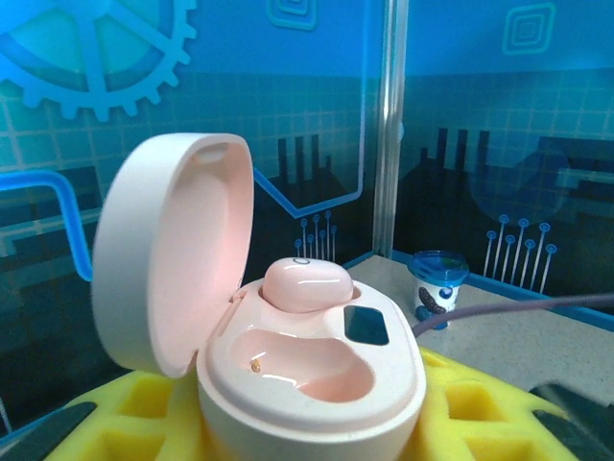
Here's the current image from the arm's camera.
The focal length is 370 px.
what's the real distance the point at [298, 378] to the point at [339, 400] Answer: 0.008 meters
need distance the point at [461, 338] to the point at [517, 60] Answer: 0.498 meters
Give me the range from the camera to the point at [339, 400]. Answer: 0.062 meters
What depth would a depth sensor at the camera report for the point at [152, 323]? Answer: 0.047 meters
